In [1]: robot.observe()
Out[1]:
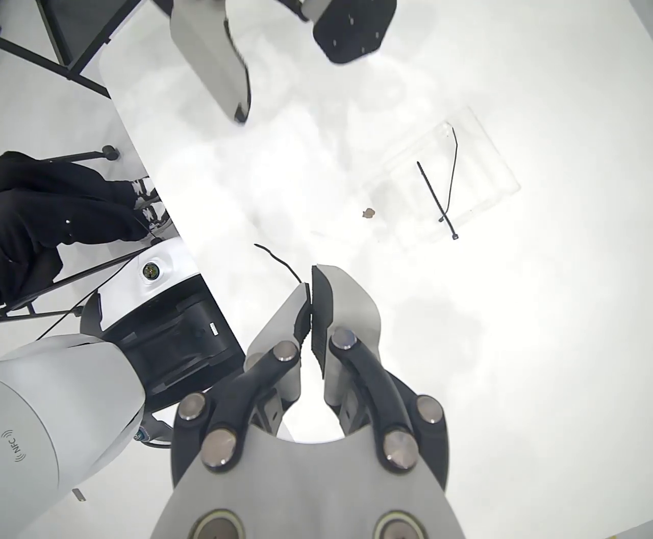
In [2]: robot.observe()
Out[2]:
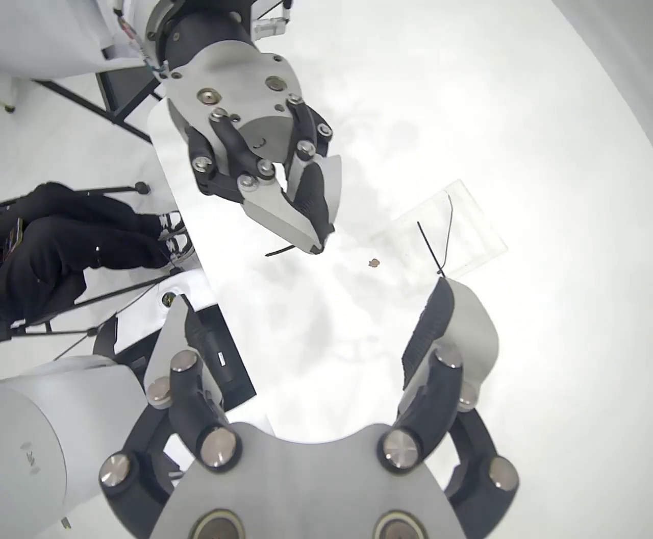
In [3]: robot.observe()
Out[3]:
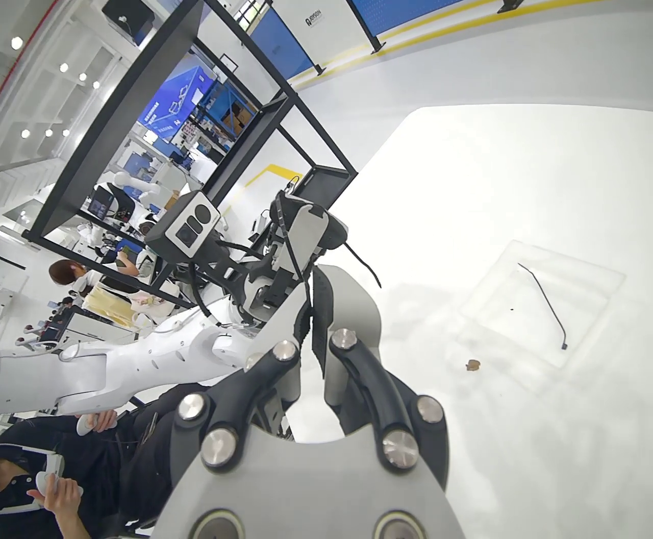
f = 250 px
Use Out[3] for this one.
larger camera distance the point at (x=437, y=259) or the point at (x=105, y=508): the point at (x=105, y=508)
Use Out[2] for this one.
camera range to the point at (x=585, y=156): 262 millimetres
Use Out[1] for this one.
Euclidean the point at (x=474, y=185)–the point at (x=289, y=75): 250 millimetres
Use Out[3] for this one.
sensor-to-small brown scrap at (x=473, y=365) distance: 250 millimetres
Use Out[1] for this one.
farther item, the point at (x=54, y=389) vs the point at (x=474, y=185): the point at (x=54, y=389)
